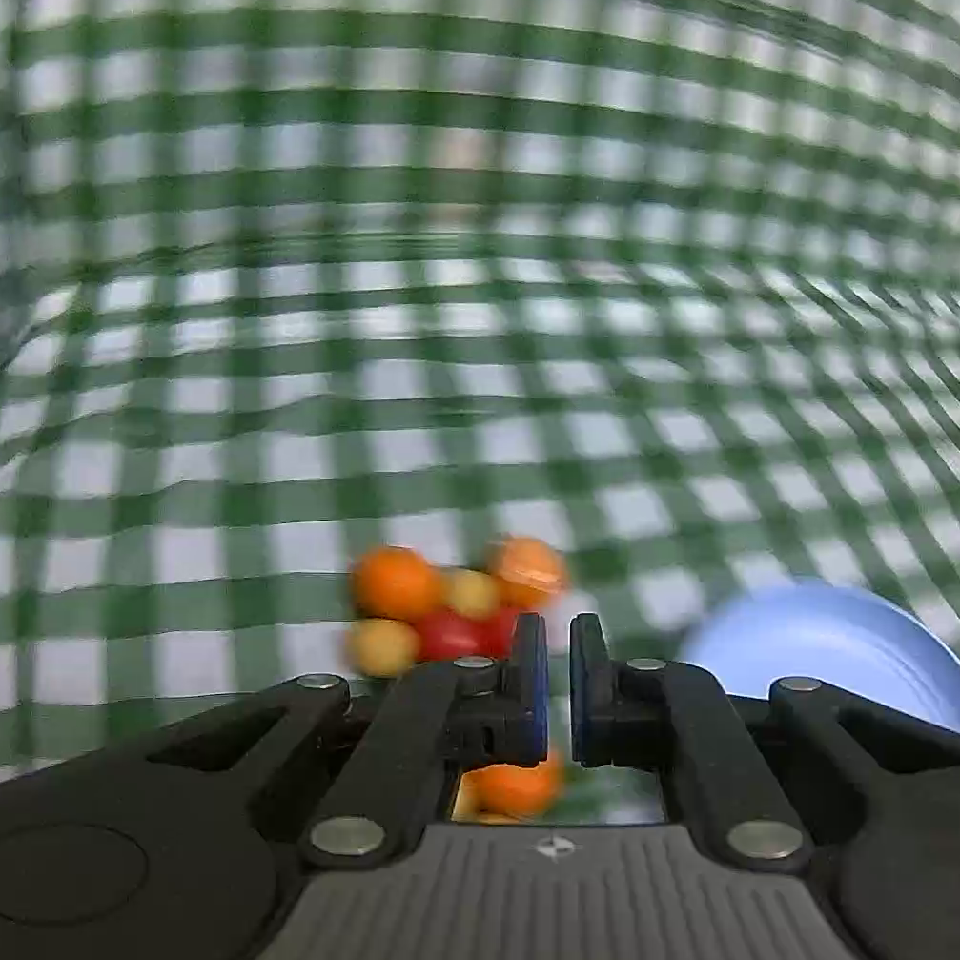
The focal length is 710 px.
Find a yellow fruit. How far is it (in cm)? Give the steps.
Pixel: (380, 645)
Edge pixels: (348, 648), (418, 648)
Span in pixels = 418 - 348 = 70 px
Actual span: about 3.2 cm
Depth = focal length * actual span / span in pixels = 710 * 3.2 / 70 = 32.5 cm
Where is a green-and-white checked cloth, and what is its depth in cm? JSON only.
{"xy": [656, 202], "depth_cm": 58.3}
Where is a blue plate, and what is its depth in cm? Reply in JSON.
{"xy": [847, 637], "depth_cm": 38.4}
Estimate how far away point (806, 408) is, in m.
0.53
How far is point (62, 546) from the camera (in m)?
0.29
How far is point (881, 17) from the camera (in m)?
0.53
